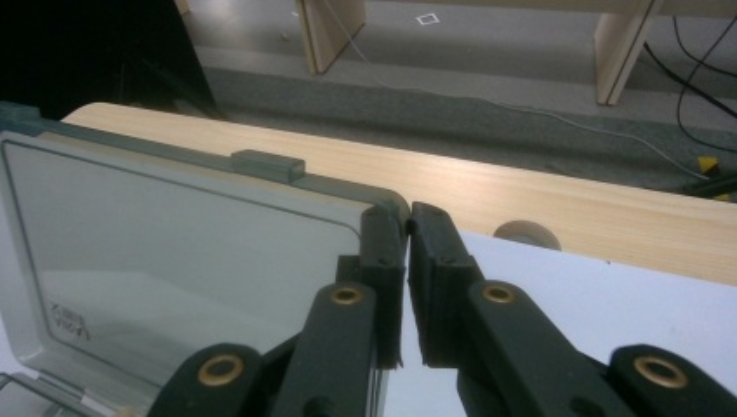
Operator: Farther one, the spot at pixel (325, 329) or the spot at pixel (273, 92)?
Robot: spot at pixel (273, 92)
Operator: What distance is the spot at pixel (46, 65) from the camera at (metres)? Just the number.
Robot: 1.07
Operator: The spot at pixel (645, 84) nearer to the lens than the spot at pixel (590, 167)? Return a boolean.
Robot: False
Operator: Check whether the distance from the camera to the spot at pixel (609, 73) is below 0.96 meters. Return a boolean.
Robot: False
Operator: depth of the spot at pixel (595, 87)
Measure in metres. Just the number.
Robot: 1.50
